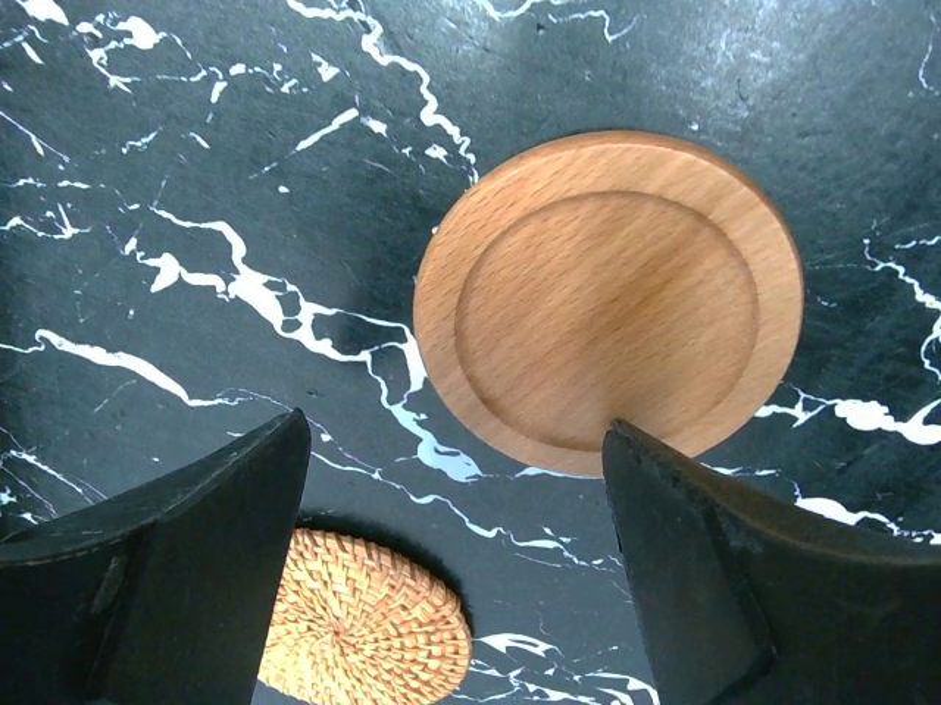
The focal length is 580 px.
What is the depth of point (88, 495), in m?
0.207
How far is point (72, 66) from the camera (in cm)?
13.0
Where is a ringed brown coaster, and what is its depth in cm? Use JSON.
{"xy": [612, 278], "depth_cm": 13.1}
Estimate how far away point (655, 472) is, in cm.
10.8
